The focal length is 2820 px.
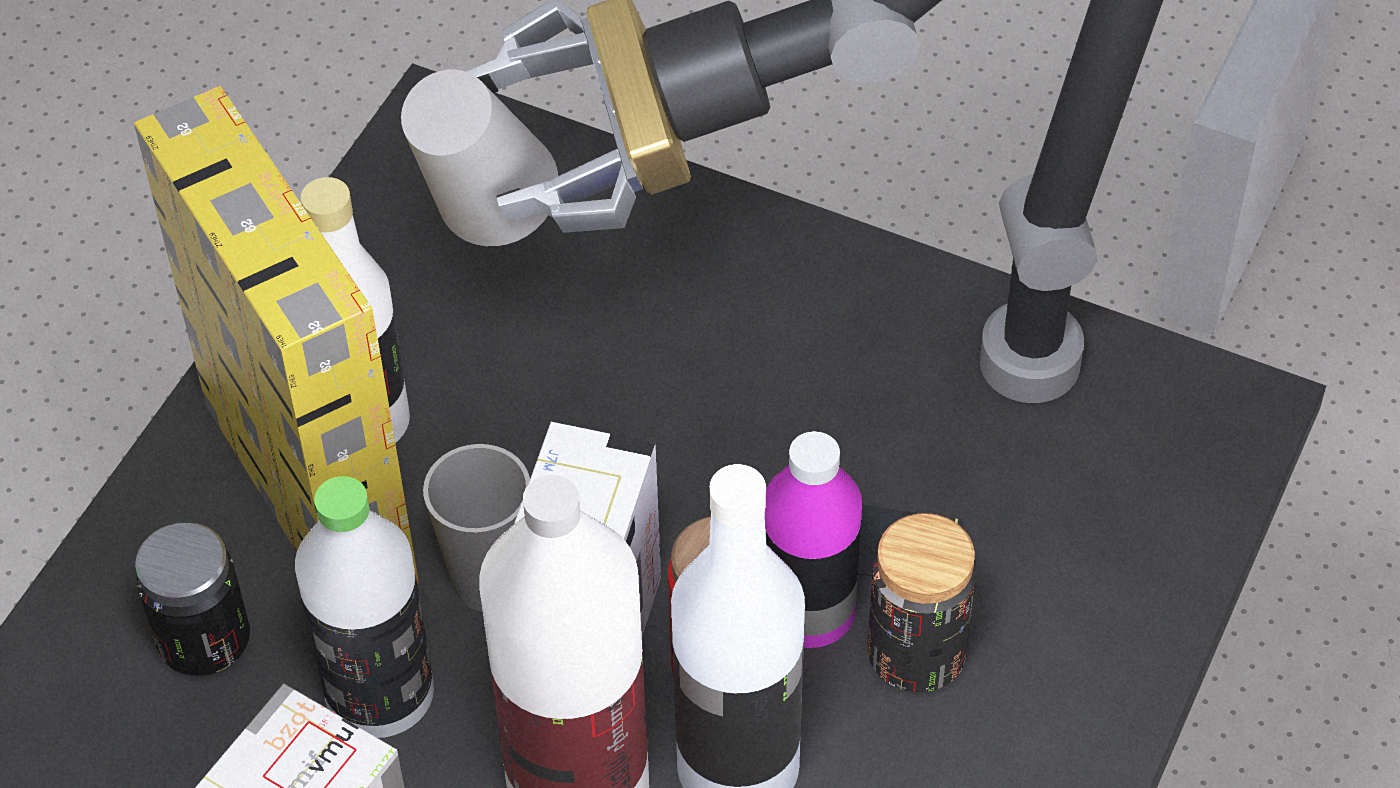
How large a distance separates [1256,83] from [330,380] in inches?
60.81

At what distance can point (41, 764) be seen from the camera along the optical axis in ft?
5.76

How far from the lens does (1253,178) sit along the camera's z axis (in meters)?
2.96

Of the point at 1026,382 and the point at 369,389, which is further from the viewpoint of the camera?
the point at 1026,382

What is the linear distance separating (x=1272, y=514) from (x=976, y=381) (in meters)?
0.22

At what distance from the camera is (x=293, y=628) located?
5.950ft

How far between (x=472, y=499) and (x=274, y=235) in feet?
0.82

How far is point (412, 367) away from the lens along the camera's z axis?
1.94 metres

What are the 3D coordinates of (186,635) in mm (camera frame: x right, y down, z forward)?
(-318, 150, 1748)

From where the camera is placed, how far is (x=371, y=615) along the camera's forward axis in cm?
165.3

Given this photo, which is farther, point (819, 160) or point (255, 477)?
point (819, 160)

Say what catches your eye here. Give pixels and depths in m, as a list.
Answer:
- jar (921, 602): 1.694 m
- bottle (565, 646): 1.531 m

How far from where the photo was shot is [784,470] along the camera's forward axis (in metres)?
1.71

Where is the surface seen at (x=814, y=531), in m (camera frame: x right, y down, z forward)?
(0.069, 0.083, 1.700)

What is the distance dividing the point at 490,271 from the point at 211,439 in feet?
0.76

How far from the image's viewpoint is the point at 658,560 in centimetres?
180.9

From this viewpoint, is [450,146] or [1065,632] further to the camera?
[1065,632]

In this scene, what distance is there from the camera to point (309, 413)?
5.385ft
